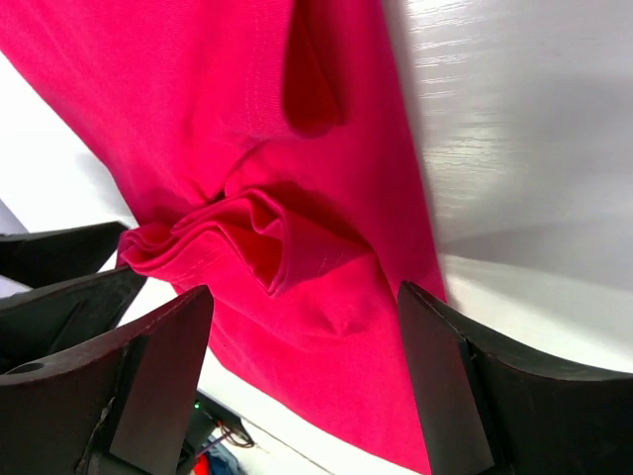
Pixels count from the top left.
For the next grasp on the red t-shirt at <198, 99>, shift left or shift right?
Answer:
Left
How far is the red t-shirt at <198, 99> in front of your fingers, counting only the direction they point? Use meters.
Answer:
Approx. 0.066 m
